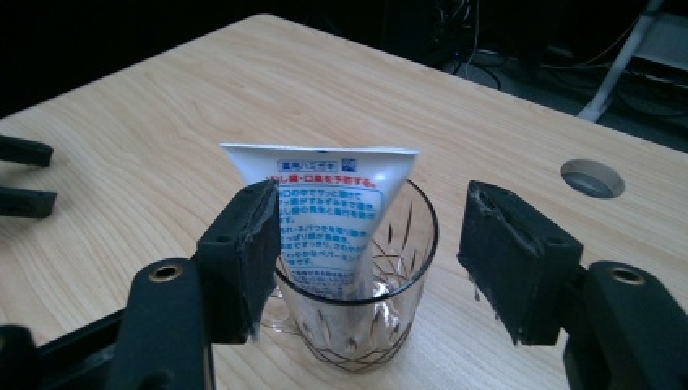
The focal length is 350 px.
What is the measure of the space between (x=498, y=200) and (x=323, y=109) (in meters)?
0.325

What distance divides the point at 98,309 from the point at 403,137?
29.0cm

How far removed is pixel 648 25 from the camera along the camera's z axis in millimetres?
1159

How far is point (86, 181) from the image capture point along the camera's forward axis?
1.095 feet

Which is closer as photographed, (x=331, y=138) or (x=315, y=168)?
(x=315, y=168)

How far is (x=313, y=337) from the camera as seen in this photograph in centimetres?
17.1

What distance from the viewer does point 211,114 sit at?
1.307 feet

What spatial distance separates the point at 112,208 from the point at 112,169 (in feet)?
0.185

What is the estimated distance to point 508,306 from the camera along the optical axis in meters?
0.080

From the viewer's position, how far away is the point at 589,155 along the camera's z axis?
32.4cm

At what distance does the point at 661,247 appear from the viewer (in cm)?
25.4

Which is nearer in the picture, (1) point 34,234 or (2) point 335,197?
(2) point 335,197

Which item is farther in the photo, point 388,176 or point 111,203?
point 111,203

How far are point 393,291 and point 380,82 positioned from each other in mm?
345

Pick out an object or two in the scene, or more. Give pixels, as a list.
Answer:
- glass (357,317)

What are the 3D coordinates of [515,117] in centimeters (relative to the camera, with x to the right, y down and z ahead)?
(18.0, -8.1, 36.8)

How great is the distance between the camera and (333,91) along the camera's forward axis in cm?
41.9

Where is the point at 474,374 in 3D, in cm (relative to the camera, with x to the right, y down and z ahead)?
(7.6, 10.4, 20.3)
